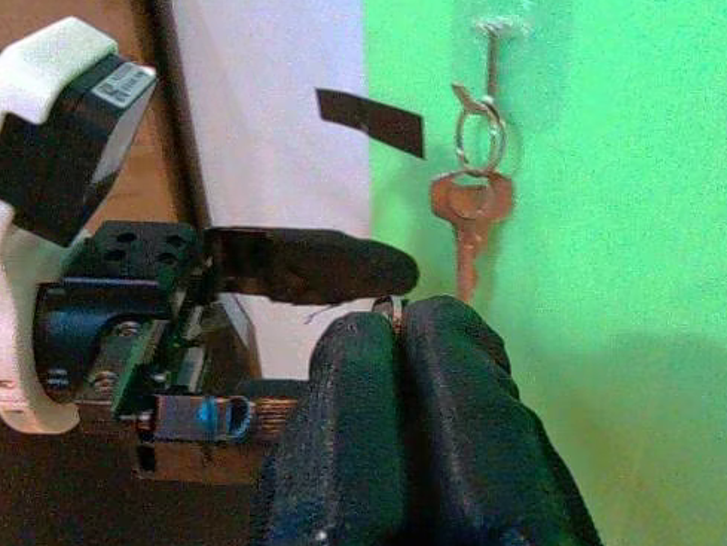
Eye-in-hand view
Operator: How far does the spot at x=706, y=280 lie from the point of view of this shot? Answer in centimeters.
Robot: Roughly 13 centimeters from the viewpoint.
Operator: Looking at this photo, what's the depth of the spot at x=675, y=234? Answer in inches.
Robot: That's 5 inches.
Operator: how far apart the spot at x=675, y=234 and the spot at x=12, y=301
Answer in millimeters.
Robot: My estimate is 163 millimeters.
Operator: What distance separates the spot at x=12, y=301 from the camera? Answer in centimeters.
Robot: 15 centimeters from the camera.
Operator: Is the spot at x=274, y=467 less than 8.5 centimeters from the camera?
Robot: Yes.
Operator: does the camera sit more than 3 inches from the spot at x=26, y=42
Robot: Yes.
